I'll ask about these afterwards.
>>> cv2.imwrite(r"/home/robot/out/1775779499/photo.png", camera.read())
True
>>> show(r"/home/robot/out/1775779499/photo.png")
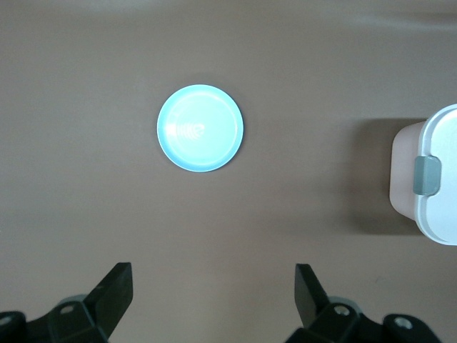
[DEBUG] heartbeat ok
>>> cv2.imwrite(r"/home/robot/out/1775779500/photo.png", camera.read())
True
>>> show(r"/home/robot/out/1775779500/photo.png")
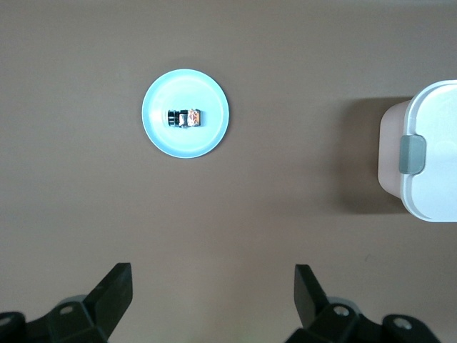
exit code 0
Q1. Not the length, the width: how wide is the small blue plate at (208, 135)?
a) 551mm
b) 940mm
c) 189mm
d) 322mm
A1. c) 189mm

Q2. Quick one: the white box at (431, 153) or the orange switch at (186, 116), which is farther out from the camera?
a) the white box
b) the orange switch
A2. b) the orange switch

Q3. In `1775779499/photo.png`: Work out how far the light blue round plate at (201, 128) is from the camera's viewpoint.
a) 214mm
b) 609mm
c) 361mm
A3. b) 609mm

